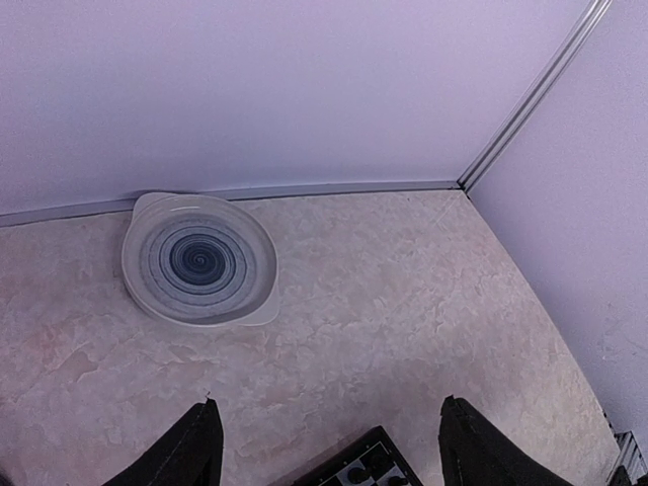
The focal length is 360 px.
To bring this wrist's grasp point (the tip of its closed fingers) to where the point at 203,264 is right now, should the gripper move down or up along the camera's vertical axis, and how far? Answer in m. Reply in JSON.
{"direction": "up", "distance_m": 0.026}

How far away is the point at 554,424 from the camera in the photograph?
1.498 feet

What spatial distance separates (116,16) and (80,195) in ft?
0.804

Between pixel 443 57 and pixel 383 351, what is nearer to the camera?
pixel 383 351

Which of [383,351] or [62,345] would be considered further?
[383,351]

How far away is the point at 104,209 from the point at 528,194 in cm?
81.8

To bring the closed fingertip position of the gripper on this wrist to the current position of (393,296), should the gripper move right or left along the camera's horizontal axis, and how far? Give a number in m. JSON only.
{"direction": "right", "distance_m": 0.095}

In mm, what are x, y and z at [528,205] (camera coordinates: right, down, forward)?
(464, -88, 729)

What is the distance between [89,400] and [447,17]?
63.4cm

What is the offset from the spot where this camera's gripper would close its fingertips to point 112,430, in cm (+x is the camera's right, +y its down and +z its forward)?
(-19.8, 12.3, 16.5)

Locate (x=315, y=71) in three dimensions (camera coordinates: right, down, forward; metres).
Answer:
(-0.013, -0.219, 0.420)

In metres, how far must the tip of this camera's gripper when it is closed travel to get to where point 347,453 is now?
0.278

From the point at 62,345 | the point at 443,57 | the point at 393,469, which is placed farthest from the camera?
the point at 443,57

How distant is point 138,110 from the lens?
35.0 centimetres

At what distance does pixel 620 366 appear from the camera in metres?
0.553

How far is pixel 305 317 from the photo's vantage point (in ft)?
1.392

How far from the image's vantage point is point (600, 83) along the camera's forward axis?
0.525 meters

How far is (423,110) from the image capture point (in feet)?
1.881

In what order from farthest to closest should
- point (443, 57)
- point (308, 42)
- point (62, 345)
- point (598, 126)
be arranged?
1. point (598, 126)
2. point (443, 57)
3. point (308, 42)
4. point (62, 345)

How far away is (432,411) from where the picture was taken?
15.84 inches

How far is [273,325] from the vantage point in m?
0.401

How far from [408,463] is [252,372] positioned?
8.11 inches

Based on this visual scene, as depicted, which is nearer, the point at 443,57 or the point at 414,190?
the point at 443,57

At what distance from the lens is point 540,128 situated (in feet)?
2.195

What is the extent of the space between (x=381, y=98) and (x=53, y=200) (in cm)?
49.2

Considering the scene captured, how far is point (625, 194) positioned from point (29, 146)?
0.957 metres

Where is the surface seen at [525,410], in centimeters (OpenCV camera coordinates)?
(31.2, 26.0, 45.5)
